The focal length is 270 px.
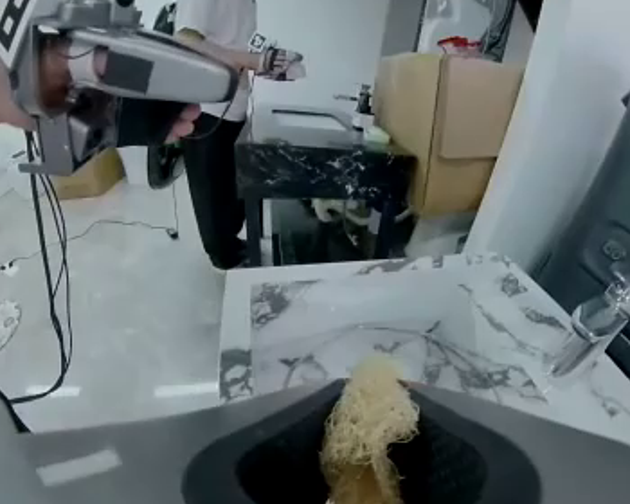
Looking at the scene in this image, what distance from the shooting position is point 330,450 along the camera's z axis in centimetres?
8.6

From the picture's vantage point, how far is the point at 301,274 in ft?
1.13

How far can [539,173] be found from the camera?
0.59m

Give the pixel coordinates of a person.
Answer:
(216, 9)

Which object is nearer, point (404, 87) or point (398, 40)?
point (404, 87)

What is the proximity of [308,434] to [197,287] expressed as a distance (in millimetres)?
1474

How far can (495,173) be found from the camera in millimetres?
663

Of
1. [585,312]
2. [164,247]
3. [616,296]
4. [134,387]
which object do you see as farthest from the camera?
[164,247]

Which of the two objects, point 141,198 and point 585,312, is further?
point 141,198

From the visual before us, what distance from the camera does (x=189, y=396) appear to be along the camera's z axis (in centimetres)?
94.5

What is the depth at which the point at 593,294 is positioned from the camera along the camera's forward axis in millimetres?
427

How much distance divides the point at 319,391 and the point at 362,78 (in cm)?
323.0

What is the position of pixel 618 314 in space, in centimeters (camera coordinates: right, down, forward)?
(29.9, 6.5, 16.5)

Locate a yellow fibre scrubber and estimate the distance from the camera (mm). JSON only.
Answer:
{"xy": [368, 468], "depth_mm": 80}

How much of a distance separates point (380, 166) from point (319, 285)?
0.53m

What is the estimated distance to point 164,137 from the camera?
0.19 metres

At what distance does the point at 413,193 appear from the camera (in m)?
0.81

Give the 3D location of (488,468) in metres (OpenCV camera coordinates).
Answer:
(0.038, 0.052, 0.045)

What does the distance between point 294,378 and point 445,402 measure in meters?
0.36

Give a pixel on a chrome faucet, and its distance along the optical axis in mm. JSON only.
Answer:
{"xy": [609, 306], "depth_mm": 177}
